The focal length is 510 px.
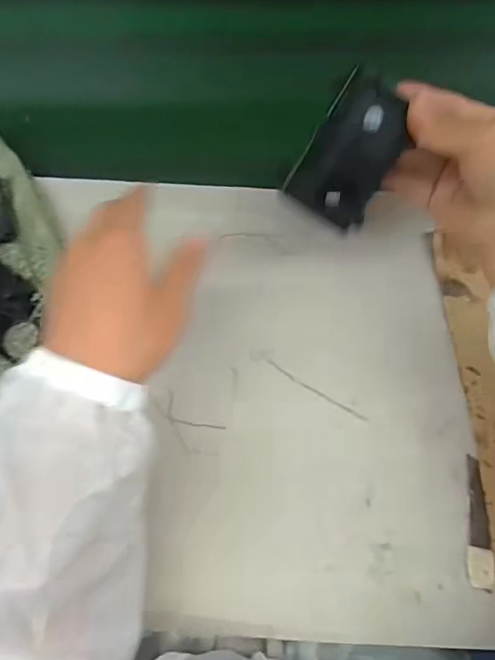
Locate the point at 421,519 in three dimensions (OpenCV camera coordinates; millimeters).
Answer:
(141, 153, 410)

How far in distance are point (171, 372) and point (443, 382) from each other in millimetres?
240

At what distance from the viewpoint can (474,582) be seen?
394mm

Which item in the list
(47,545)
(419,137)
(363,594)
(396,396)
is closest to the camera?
(47,545)

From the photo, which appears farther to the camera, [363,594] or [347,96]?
[363,594]

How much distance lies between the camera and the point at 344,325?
452 mm

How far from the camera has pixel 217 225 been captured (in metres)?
0.483

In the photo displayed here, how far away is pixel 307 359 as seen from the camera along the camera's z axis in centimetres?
45.4

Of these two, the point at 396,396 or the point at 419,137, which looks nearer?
the point at 419,137

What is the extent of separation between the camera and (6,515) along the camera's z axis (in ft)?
0.839

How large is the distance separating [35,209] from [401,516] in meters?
0.419

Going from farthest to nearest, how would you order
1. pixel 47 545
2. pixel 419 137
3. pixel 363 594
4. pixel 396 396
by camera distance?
1. pixel 396 396
2. pixel 363 594
3. pixel 419 137
4. pixel 47 545

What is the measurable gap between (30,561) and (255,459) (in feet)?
0.703

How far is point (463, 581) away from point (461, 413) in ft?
0.433

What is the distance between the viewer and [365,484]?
417 millimetres

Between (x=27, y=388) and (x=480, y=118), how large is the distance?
0.341 meters

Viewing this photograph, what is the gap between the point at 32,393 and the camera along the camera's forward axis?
0.862 feet

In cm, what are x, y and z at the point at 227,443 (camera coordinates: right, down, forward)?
(-1.7, 9.7, 43.4)

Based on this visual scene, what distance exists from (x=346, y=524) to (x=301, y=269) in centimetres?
22.5

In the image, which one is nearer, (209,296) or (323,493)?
(323,493)

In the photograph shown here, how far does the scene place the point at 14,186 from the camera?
469 millimetres

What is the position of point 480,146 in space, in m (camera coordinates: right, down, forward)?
(0.155, -0.122, 0.338)

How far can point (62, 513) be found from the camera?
0.821 feet
